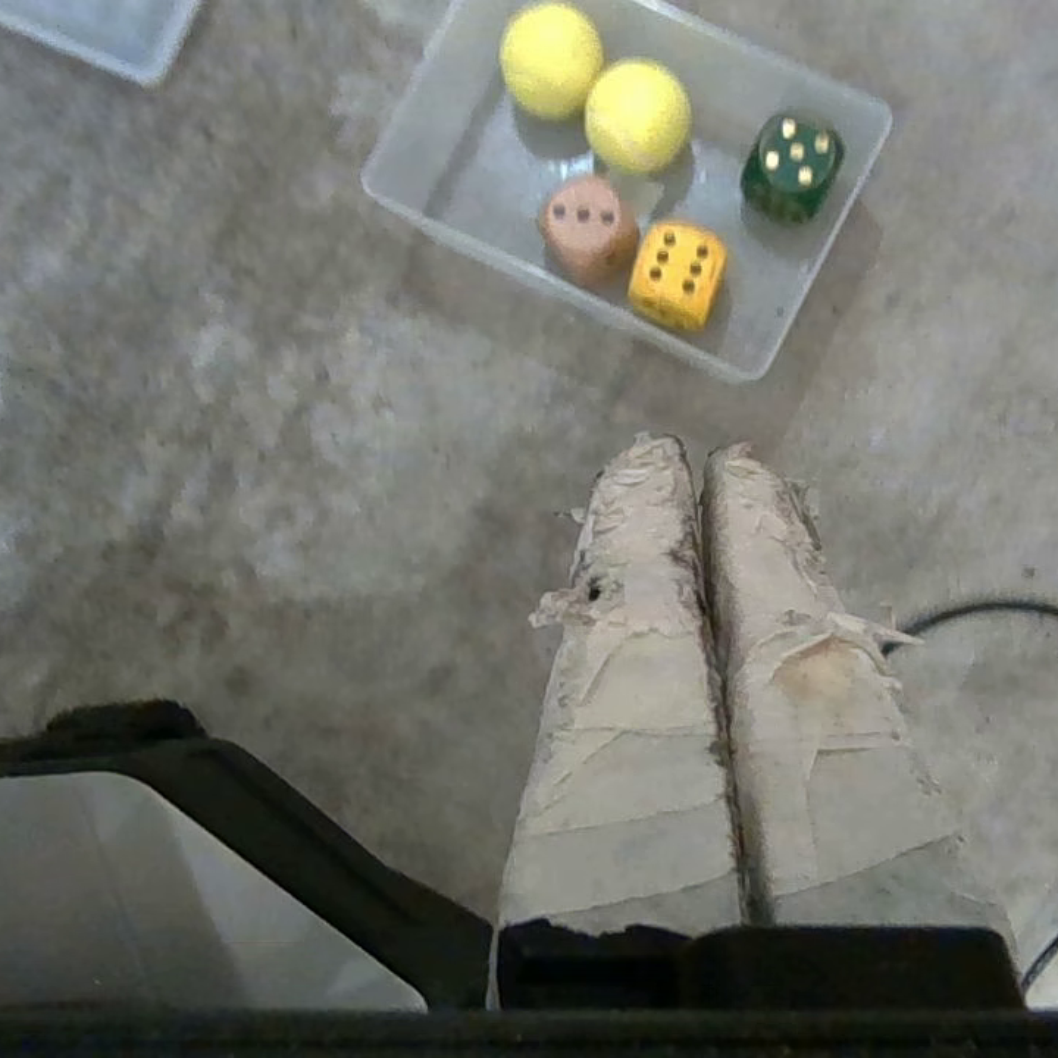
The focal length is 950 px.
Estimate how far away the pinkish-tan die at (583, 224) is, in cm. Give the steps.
Actual span ≈ 6.6 cm
Opposite edges: (559, 189), (620, 277)
Apparent span = √((620 − 559)² + (277 − 189)²) = 107 px
Depth = focal length × actual span ÷ apparent span = 950 × 6.6 ÷ 107 = 58.6 cm
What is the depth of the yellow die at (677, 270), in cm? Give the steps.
Actual span ≈ 6.1 cm
Opposite edges: (661, 322), (693, 225)
Apparent span = √((693 − 661)² + (322 − 225)²) = 102 px
Depth = focal length × actual span ÷ apparent span = 950 × 6.1 ÷ 102 = 56.8 cm
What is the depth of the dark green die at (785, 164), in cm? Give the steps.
Actual span ≈ 5.1 cm
Opposite edges: (754, 150), (831, 186)
Apparent span = √((831 − 754)² + (186 − 150)²) = 85 px
Depth = focal length × actual span ÷ apparent span = 950 × 5.1 ÷ 85 = 57.0 cm
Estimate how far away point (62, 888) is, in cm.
37.4
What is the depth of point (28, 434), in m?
0.65
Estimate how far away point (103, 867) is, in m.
0.37
